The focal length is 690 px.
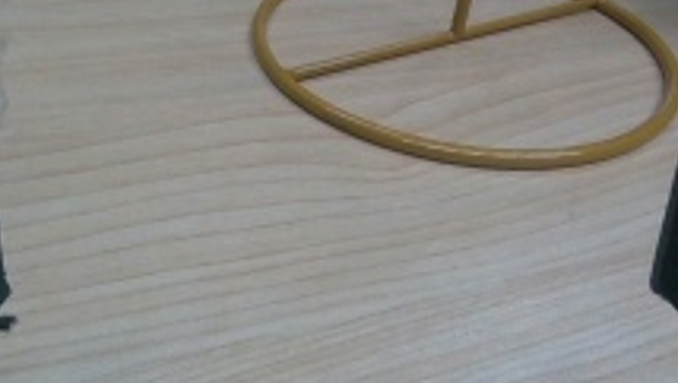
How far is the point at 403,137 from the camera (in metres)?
0.216

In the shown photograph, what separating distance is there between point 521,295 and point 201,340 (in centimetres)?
7.8

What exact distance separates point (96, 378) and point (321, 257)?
0.204ft

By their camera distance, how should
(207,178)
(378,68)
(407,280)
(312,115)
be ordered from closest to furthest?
(407,280), (207,178), (312,115), (378,68)

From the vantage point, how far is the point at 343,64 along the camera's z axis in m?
0.251

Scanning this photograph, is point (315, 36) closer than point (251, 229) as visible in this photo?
No

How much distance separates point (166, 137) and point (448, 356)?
0.108m

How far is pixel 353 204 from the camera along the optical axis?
0.645 ft

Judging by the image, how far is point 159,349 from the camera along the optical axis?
6.01 inches

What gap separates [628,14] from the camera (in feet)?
0.970

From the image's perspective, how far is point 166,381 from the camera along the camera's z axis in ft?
0.482

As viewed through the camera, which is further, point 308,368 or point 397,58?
point 397,58

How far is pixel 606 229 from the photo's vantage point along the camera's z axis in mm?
198

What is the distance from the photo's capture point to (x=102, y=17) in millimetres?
270

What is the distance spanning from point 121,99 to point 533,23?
0.174 m

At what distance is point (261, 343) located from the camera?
0.515ft

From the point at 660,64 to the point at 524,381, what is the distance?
0.546ft

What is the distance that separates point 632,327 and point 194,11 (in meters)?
0.200

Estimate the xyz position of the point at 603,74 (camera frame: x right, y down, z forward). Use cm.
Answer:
(9.7, -4.4, 26.5)

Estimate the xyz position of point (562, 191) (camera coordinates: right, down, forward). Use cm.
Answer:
(6.4, 0.0, 20.9)

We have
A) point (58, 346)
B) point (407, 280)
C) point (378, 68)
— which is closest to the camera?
point (58, 346)

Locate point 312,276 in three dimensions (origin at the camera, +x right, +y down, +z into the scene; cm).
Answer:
(-0.7, 2.1, 17.3)

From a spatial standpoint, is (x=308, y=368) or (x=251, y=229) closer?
(x=308, y=368)
